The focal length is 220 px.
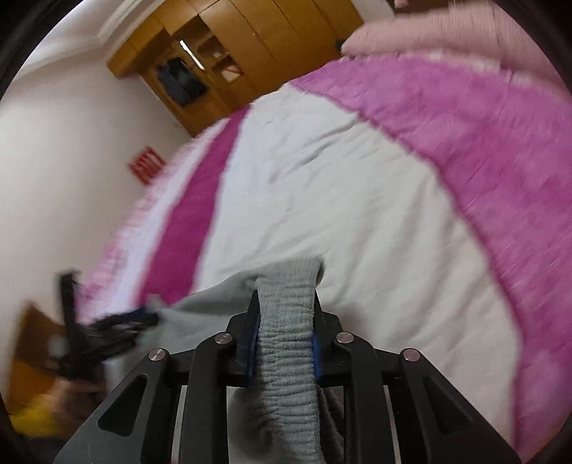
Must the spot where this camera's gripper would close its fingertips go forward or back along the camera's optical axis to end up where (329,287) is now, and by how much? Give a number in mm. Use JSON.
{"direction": "forward", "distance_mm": 28}

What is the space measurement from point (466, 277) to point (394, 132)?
0.692 feet

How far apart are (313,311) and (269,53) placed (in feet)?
9.46

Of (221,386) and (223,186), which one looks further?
(223,186)

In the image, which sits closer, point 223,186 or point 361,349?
point 361,349

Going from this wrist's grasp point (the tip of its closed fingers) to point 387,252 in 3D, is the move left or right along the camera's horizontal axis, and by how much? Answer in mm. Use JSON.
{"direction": "right", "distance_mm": 71}

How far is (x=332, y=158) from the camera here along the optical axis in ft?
0.87

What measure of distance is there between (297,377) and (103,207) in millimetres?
2388

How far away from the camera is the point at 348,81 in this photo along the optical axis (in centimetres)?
49.0

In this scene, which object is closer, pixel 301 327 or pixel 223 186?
pixel 301 327

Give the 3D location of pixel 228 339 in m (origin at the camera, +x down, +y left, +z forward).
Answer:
(0.040, 0.024, 0.078)

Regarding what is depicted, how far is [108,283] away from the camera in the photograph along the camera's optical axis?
45.3cm

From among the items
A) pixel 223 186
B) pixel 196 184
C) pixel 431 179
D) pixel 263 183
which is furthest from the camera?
pixel 196 184

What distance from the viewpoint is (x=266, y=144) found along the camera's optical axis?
1.380ft

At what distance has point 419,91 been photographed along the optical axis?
28.1cm

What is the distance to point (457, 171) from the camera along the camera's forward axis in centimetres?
15.3

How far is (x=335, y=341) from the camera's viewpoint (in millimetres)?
78

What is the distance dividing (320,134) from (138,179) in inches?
101.09

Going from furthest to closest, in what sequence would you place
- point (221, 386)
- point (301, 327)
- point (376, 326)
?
point (376, 326) > point (301, 327) > point (221, 386)

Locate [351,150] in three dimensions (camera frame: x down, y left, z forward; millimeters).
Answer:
(-114, -82, 257)

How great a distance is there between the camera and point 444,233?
127 mm

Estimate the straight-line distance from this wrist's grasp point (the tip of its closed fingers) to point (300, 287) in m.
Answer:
0.02

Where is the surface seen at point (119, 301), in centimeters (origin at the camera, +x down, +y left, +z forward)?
(13.3, 35.4, 34.1)

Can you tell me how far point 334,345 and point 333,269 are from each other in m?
0.09

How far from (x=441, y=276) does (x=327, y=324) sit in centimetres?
8.7

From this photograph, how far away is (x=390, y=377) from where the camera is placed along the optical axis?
2.49 inches

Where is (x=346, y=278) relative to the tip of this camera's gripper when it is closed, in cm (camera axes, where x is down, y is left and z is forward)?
(-0.7, -4.1, 2.5)
